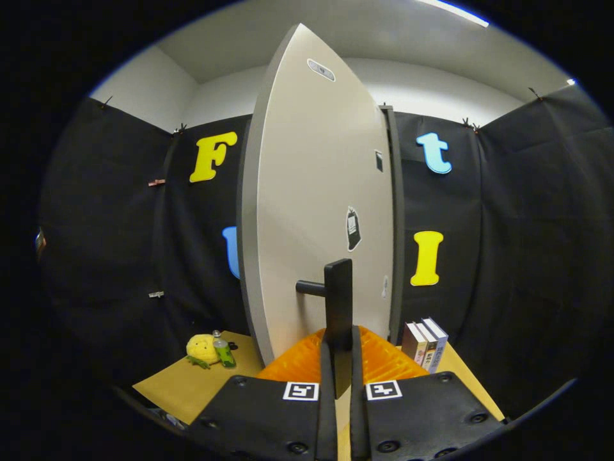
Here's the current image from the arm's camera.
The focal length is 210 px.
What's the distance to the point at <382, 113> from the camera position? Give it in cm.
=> From where the picture was taken, the point at <382, 113> is about 38.5 cm away.
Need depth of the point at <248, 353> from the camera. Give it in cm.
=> In this image, the depth of the point at <248, 353> is roughly 75.2 cm.
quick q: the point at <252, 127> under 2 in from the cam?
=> no
